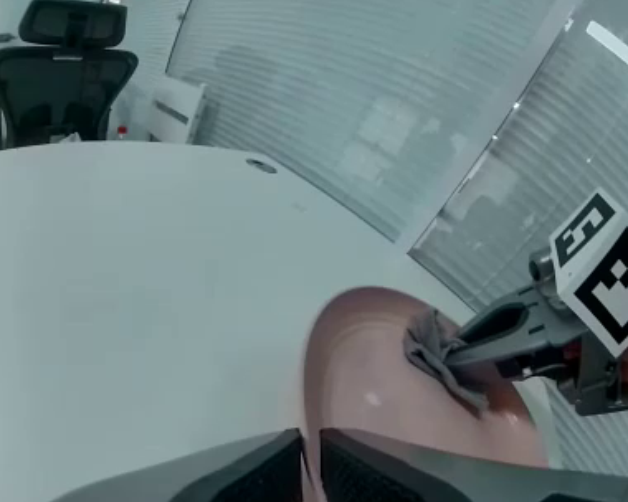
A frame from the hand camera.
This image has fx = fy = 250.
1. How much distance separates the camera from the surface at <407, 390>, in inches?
roughly 6.7 inches
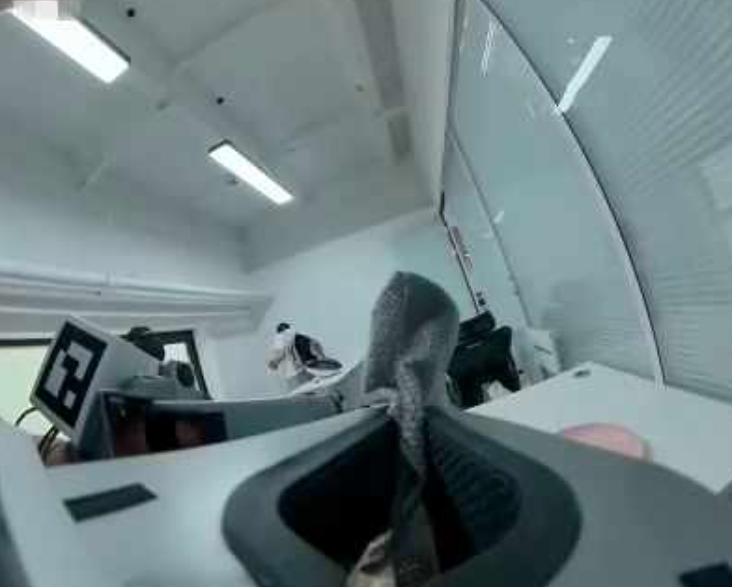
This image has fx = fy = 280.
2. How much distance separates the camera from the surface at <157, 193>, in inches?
roughly 112.1 inches
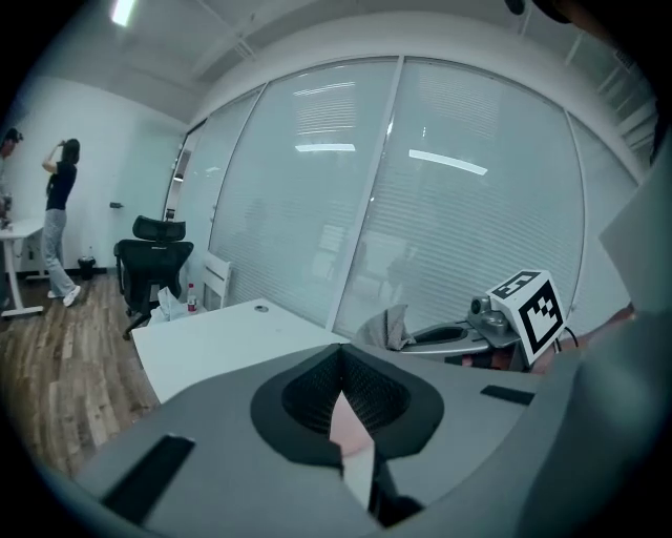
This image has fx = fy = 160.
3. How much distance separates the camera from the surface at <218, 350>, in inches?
roughly 14.2 inches
